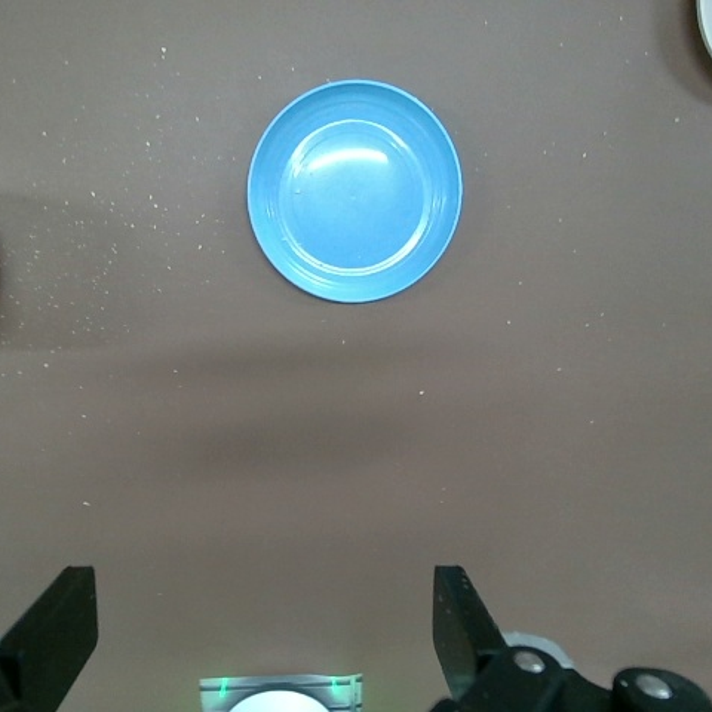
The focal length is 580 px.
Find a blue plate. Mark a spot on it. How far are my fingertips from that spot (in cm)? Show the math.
Where the fingertips would meet: at (267, 579), depth: about 16.4 cm
Blue plate: at (355, 181), depth: about 54.4 cm
Ahead = object depth - fingertip depth = 54.4 - 16.4 = 38.0 cm
Right of the fingertips: about 5.9 cm
Down from the fingertips: about -23.3 cm
Distance = sqrt(ahead^2 + right^2 + down^2) = sqrt(38.0^2 + 5.9^2 + (-23.3)^2) = 45.0 cm
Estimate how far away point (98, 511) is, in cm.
62.7
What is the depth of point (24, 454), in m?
0.607
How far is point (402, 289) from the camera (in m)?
0.555
